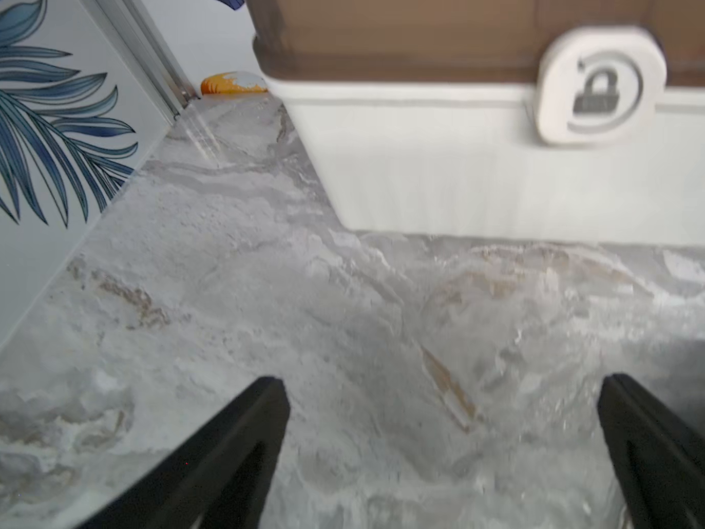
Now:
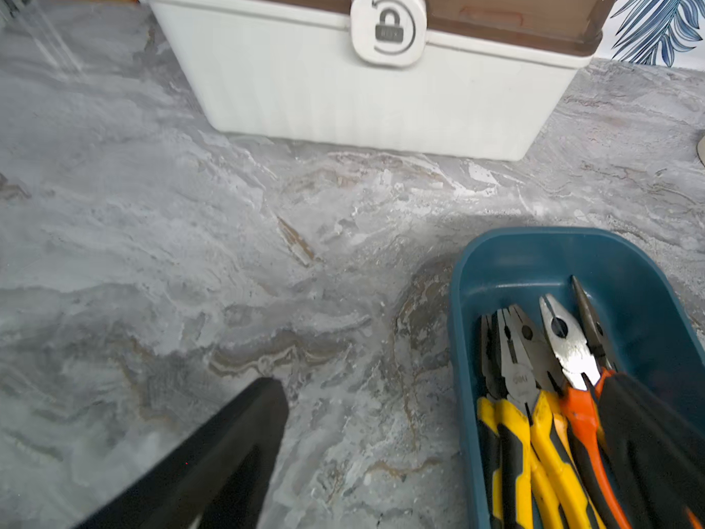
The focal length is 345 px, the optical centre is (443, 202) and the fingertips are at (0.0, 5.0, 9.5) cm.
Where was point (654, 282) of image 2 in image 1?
out of view
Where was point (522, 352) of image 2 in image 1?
out of view
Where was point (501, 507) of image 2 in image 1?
out of view
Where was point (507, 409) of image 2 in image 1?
out of view
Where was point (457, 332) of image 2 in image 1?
out of view
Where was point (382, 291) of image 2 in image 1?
[581, 484]
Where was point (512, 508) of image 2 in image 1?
out of view
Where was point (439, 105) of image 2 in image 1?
[642, 185]
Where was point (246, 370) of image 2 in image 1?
out of view
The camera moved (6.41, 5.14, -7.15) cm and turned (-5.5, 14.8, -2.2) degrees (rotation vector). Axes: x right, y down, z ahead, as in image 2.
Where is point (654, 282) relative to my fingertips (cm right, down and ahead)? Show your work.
Same point in image 1: out of view, so can't triangulate
Depth ≈ 24.7 cm
Right of the camera ≈ 15.2 cm
Down from the camera ≈ 5.4 cm
From the fingertips = (right, down, depth) − fingertips = (15.2, 5.4, 24.7) − (0.0, 5.0, 9.5) = (15.2, 0.4, 15.2) cm
Between the fingers? no
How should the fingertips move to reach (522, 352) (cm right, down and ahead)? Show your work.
Same point in image 1: out of view, so can't triangulate
Depth ≈ 22.9 cm
Right of the camera ≈ 5.3 cm
Down from the camera ≈ 9.3 cm
From the fingertips = (right, down, depth) − fingertips = (5.3, 9.3, 22.9) − (0.0, 5.0, 9.5) = (5.3, 4.3, 13.4) cm
Between the fingers? no
